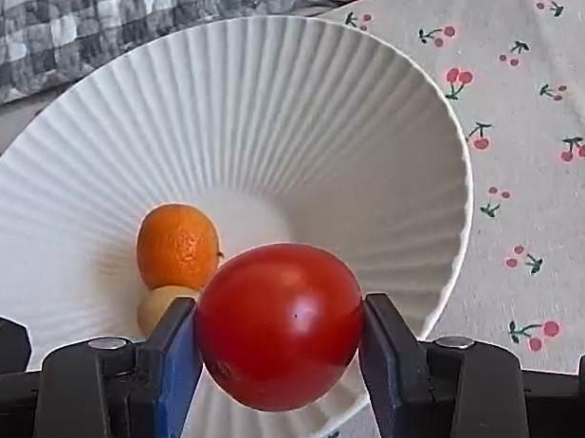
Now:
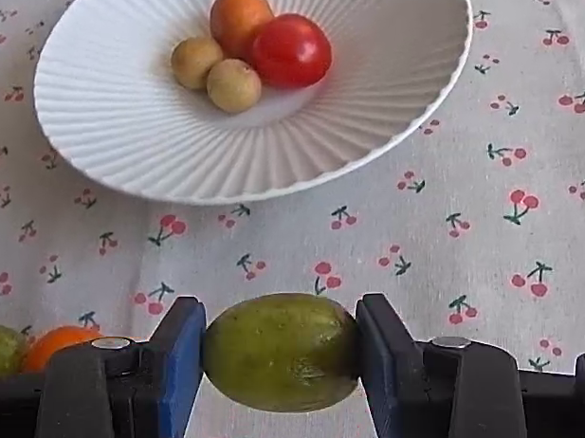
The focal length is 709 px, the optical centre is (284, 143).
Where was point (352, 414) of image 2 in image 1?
out of view
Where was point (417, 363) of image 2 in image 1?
on the gripper
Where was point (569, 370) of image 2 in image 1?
out of view
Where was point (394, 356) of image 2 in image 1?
on the gripper
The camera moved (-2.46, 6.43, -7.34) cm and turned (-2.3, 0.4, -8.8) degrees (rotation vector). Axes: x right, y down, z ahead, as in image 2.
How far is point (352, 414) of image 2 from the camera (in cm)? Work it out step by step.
In image 1: out of view, so can't triangulate
Depth ≈ 24.0 cm
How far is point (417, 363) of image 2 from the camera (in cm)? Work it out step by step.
In image 1: it moves with the camera, so can't triangulate
Depth ≈ 10.0 cm
